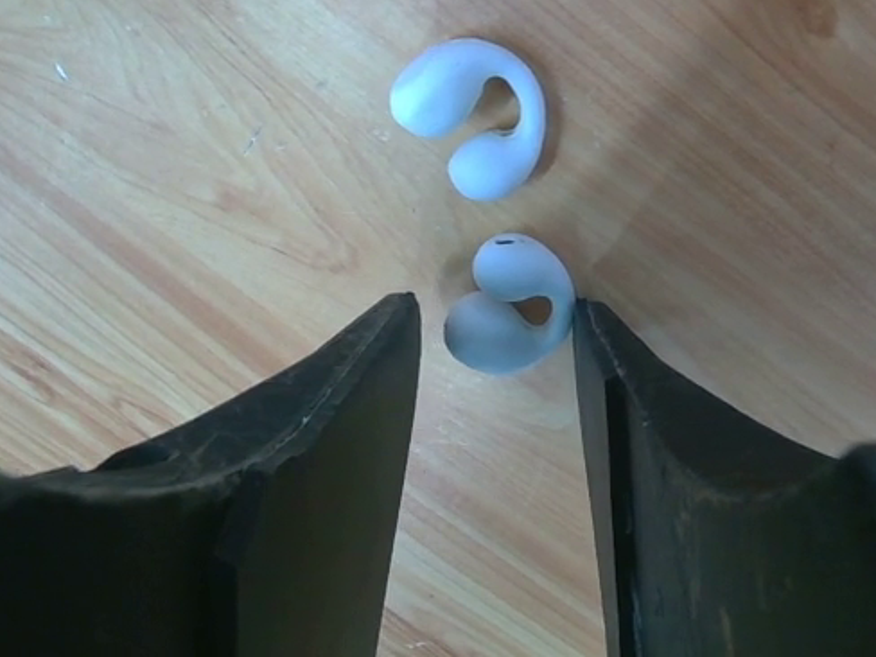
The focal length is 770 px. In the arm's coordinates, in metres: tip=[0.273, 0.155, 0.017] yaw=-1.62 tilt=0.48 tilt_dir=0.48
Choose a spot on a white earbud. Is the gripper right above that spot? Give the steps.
White earbud: pixel (498, 343)
Spot straight below the gripper: (500, 314)
Error right in the image ≈ 0.000 m
Error up in the image ≈ -0.004 m
Image right, in the arm's axes = (cos(yaw), sin(yaw)) = (cos(-1.62), sin(-1.62)) = (-0.049, -0.999)
Image up, in the arm's axes = (-sin(yaw), cos(yaw)) = (0.999, -0.049)
Move = error right * image right + error up * image up = 0.000 * (-0.049, -0.999) + (-0.004) * (0.999, -0.049) = (-0.004, 0.000) m
Target = tip + move = (0.273, 0.155) + (-0.004, 0.000) = (0.269, 0.155) m
Distance to move = sqrt((-0.004)^2 + 0.000^2) = 0.004 m
Lined up (within 0.02 m)? 0.004 < 0.02, so yes
